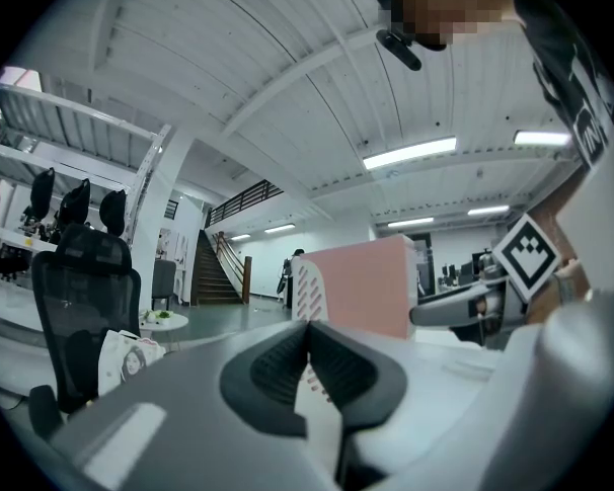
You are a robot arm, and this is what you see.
Which of the spot at pixel column 404, row 259 and the folder @ column 366, row 285 is at the greater distance from the camera? Answer in a sentence. Answer: The folder @ column 366, row 285 is deeper.
So how far away from us is the spot at pixel column 257, row 276 in this picture? Report lengths in feet. Tell me briefly. Answer: 15.6 feet or so.
i need the depth for the spot at pixel column 317, row 158
Report lengths in feet. Tell me briefly. Answer: 7.2 feet from the camera.
The spot at pixel column 276, row 229 closer than 30 feet to the lens? Answer: yep
For the spot at pixel column 393, row 260 and the spot at pixel column 312, row 137, which is farther from the camera? Answer in a sentence. Answer: The more distant is the spot at pixel column 312, row 137.
Tell me if the spot at pixel column 164, row 211 is beyond 2 feet from the camera. Answer: yep
